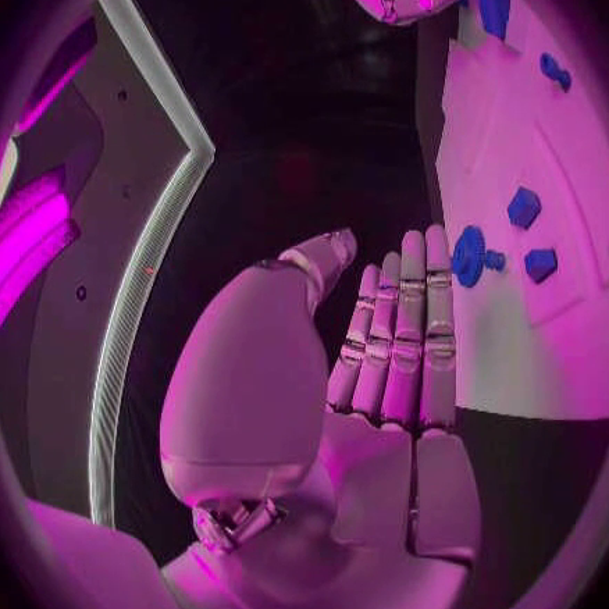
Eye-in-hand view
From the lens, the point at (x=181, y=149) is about one hundred nine centimetres away.
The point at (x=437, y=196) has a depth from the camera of thirty centimetres.
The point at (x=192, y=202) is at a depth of one hundred twenty centimetres.
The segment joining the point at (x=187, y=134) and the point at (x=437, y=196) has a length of one hundred sixty-six centimetres.
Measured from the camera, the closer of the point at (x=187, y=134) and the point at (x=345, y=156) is the point at (x=345, y=156).
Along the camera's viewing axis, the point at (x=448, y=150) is twenty-one centimetres out.
